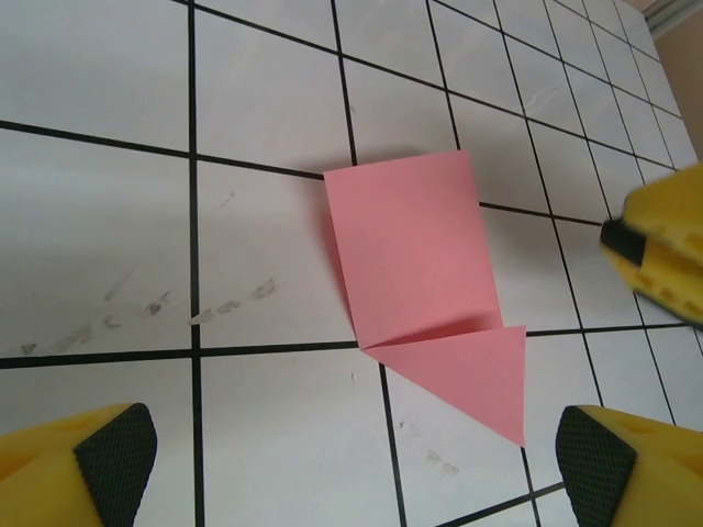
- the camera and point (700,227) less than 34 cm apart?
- Yes
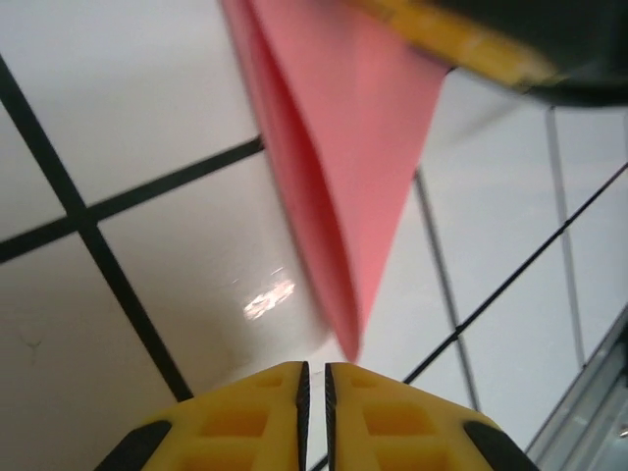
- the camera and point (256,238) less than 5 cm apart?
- No
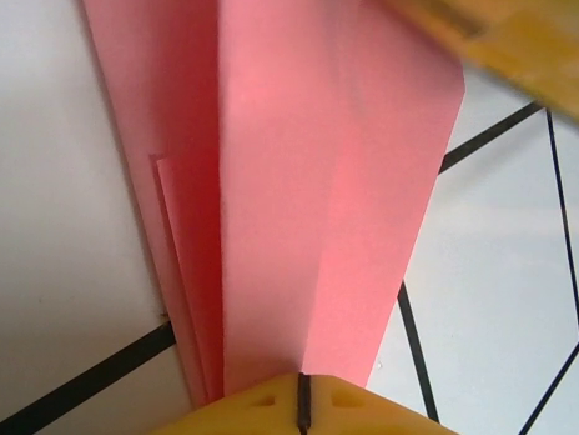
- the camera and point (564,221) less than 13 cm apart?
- No
